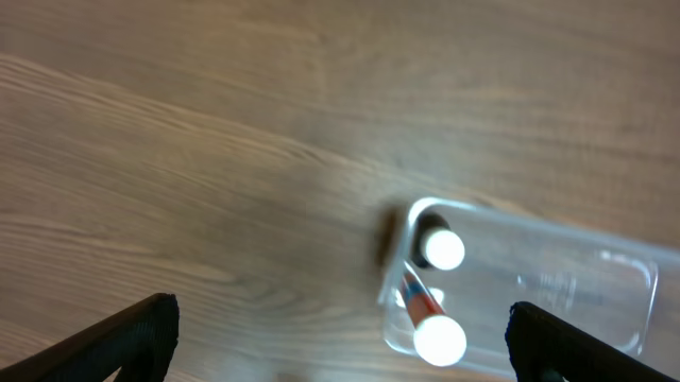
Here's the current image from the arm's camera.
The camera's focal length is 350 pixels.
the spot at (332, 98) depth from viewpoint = 14.9 inches
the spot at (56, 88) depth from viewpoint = 14.9 inches
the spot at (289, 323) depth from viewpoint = 14.9 inches
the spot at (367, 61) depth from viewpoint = 15.0 inches
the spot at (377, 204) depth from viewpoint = 14.9 inches
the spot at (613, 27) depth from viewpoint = 15.0 inches
